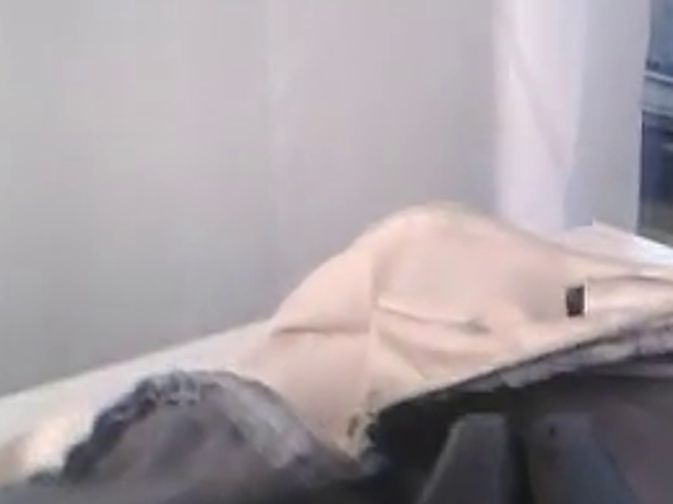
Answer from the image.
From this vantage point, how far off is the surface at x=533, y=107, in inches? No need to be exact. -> 41 inches or so.
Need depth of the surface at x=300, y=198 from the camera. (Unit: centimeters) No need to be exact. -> Depth: 92 centimeters.
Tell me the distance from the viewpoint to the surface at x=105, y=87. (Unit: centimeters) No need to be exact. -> 79 centimeters.
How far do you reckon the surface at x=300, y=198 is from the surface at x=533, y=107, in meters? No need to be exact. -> Somewhere around 0.23 meters.
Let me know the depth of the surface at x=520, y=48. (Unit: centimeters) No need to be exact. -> Somewhere near 101 centimeters.
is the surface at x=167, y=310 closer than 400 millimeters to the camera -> no
